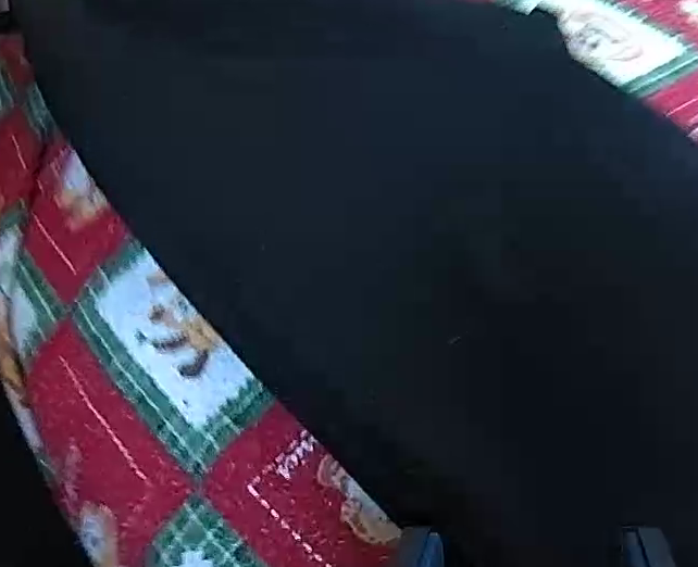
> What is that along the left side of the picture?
It is a patterned fabric in red, green and white with small printed figures.
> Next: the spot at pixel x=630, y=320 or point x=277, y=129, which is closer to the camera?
The spot at pixel x=630, y=320, by the look of it.
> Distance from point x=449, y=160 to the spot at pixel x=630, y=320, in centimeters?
approx 8.0 cm
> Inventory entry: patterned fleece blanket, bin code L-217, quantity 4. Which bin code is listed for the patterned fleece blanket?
The listed bin code is L-217.
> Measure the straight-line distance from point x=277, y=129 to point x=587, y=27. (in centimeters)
About 16.2 cm apart.
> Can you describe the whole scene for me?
A large, plain black surface fills most of the view, lying against a colorful patterned fabric. The fabric has red, white and green patches with little cartoon-like figures on them. Two dark gripper tips poke in at the bottom edge.
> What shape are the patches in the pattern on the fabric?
The patches are four-sided, like squares or diamonds.
